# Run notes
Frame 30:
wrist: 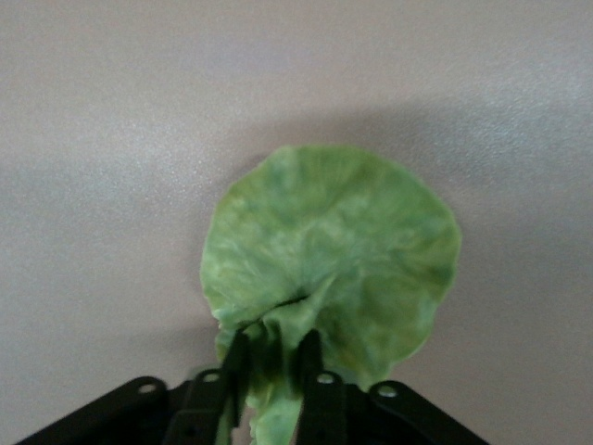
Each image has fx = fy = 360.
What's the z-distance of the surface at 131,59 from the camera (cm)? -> 14.0
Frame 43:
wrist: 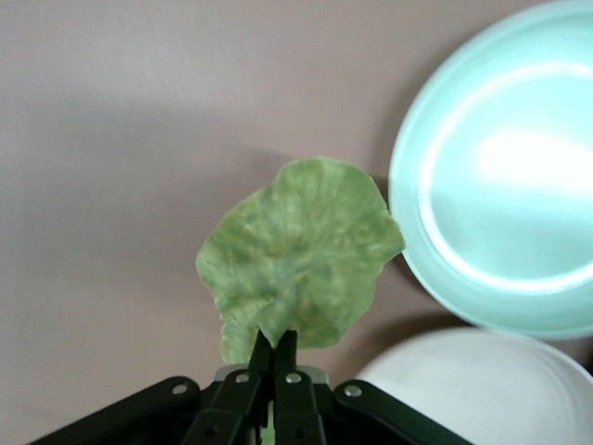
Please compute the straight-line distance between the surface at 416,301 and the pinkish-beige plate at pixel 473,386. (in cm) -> 7.8
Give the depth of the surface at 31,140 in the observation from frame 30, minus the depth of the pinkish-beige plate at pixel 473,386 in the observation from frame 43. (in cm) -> -12.1
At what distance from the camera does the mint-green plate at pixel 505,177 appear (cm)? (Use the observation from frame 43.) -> 22.7
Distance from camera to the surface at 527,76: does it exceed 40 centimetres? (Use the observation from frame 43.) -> Nope.
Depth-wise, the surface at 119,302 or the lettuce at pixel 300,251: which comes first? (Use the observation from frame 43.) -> lettuce at pixel 300,251
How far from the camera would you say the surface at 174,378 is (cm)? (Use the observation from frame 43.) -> 11.3
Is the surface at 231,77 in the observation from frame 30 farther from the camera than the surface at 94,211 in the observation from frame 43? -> Nope.
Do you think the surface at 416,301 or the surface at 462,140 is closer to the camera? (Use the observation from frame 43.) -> surface at 462,140
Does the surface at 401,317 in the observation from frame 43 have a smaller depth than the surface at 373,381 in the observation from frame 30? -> Nope.
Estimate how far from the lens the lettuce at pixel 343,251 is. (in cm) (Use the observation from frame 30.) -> 13.8
